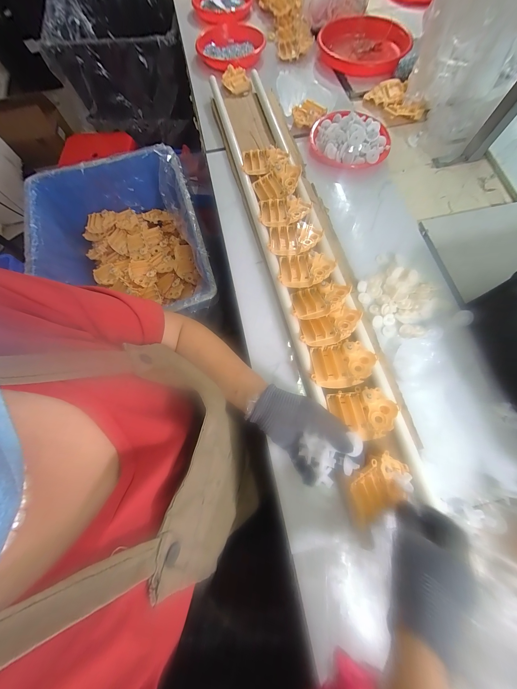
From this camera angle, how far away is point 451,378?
374mm

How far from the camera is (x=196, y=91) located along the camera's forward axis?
657 mm

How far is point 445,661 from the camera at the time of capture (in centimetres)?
18.1

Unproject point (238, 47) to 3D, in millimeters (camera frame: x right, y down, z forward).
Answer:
(-65, -965, 726)

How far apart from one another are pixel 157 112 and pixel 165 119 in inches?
1.67

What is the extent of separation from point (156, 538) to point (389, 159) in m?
0.80

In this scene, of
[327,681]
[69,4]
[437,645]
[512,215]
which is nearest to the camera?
[437,645]

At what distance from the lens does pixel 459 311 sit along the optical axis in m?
0.40

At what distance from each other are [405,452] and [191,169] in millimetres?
1187

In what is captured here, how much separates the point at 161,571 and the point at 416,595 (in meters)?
0.23

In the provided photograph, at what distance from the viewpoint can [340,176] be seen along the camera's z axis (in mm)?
519

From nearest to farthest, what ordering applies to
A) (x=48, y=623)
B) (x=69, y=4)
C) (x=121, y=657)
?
1. (x=48, y=623)
2. (x=121, y=657)
3. (x=69, y=4)

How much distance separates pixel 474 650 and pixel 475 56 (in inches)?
38.15

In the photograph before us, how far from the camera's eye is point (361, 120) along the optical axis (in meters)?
0.54

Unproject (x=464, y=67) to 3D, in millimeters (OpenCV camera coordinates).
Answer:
(445, -601, 484)

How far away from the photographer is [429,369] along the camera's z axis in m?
0.38

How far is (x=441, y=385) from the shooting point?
0.38 m

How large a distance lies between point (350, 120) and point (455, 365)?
59.2cm

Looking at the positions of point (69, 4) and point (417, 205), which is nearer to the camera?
point (417, 205)

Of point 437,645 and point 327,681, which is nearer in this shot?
point 437,645

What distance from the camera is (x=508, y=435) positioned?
0.35 metres

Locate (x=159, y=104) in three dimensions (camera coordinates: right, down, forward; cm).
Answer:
(-46.5, -113.2, 105.5)
